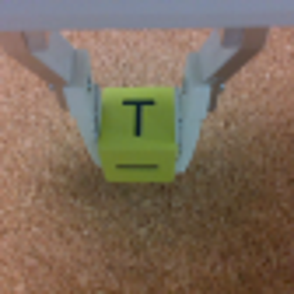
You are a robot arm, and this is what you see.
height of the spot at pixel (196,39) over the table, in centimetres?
0.0
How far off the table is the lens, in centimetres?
18.3
